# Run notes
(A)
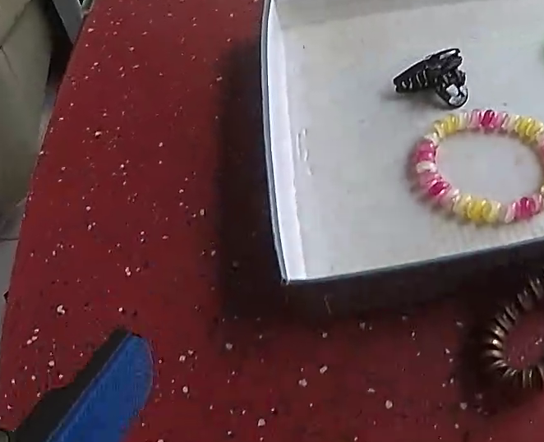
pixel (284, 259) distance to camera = 17.9cm
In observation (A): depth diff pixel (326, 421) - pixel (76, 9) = -82.6cm
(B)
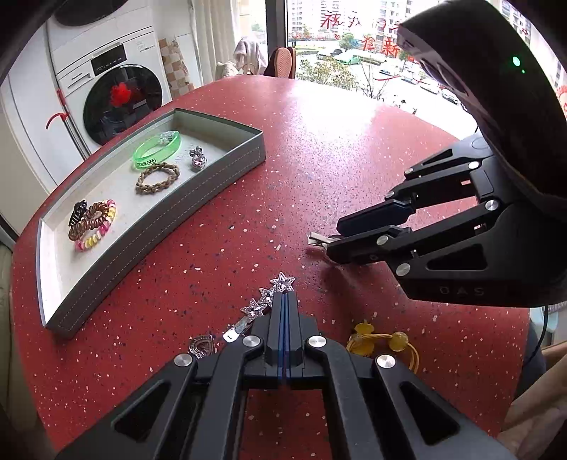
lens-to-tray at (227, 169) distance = 19.4cm
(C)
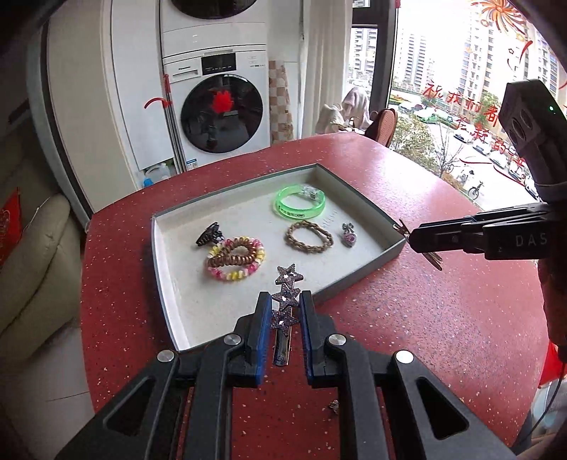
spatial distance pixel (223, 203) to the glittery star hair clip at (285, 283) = 23.1cm
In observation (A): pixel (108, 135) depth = 30.4cm
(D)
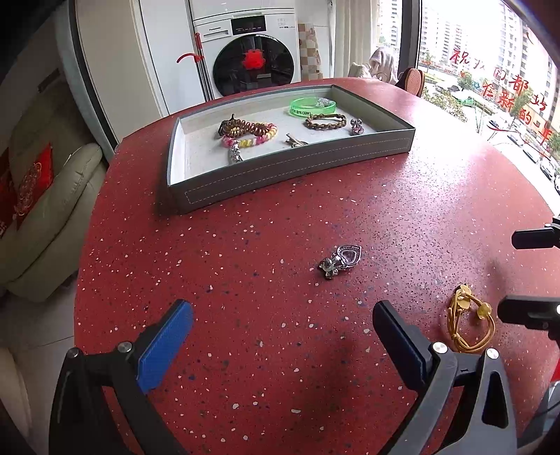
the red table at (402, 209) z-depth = 18.0cm
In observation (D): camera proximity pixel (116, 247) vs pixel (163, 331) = pixel (163, 331)
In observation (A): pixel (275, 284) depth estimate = 21.6cm
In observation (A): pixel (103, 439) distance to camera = 9.1cm
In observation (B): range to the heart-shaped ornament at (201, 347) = 12.4cm
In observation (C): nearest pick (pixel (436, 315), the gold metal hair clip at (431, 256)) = the gold metal hair clip at (431, 256)
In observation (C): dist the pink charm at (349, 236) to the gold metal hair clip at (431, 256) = 13.5cm
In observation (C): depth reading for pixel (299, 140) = 53.8cm
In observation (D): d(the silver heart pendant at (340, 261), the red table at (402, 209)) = 9.0cm
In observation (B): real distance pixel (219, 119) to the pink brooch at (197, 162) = 6.9cm
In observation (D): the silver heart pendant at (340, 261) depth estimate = 14.8cm
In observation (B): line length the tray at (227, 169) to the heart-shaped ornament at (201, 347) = 15.4cm
